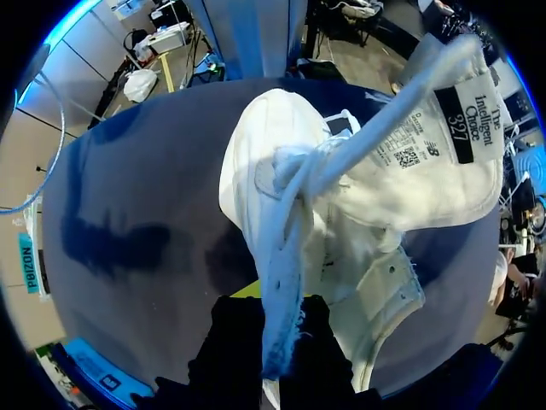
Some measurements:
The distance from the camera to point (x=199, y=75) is 0.709 m.
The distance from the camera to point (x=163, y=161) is 0.225 m.
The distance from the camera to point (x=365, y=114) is 0.220 m.
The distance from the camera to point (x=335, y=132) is 0.218 m.
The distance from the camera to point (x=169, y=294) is 0.210 m.
